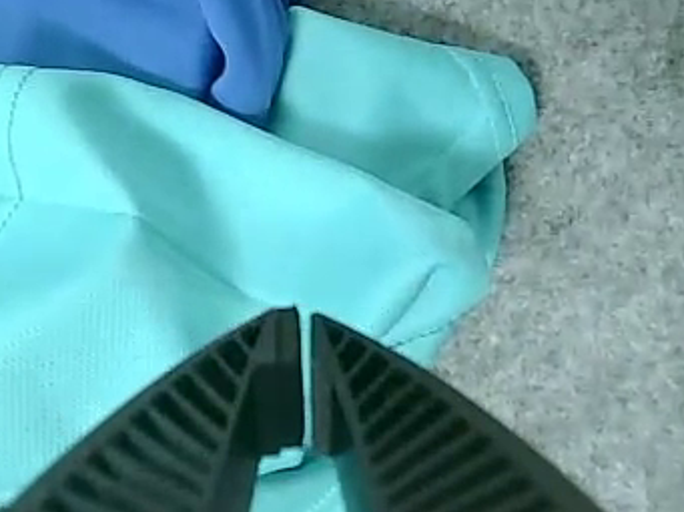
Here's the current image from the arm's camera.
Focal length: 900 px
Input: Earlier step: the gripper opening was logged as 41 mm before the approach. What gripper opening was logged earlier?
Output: The gripper opening was logged as 41 mm.
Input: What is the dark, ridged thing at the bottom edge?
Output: A two-finger gripper
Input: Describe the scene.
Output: A dark, ridged two-finger gripper is positioned over a rumpled turquoise garment with stitched seams. A piece of blue cloth lies at the upper left. Both rest on a speckled grey surface.
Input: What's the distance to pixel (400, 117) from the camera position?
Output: The camera depth at pixel (400, 117) is 233 millimetres.
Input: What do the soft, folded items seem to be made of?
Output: Smooth woven or knit fabric
